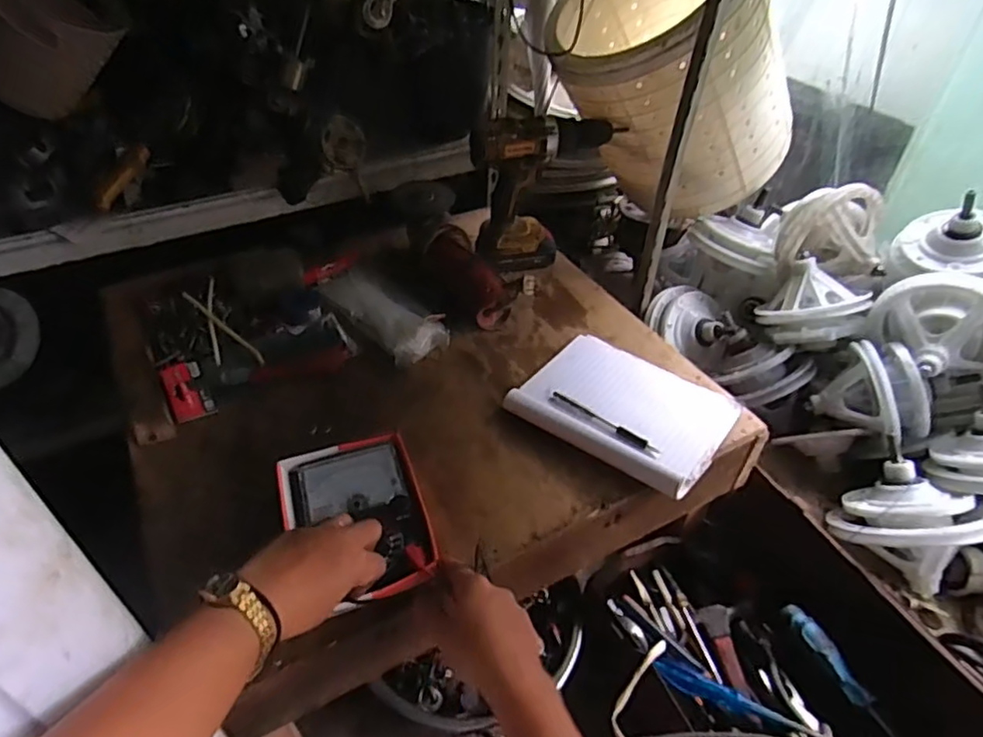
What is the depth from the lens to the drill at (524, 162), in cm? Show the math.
Edge pixels: (543, 116), (543, 268)
Actual span parallel to the image plane: about 22.0 cm
Span in pixels = 268 - 116 = 152 px
Focal length: about 620 px
Distance = focal length * actual span / span in pixels = 620 * 22.0 / 152 = 89.7 cm
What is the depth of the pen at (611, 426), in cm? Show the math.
Edge pixels: (550, 394), (657, 453)
Actual span parallel to the image plane: about 13.8 cm
Span in pixels = sqrt((657 - 550)^2 + (453 - 394)^2) = 122 px
Distance = focal length * actual span / span in pixels = 620 * 13.8 / 122 = 70.1 cm
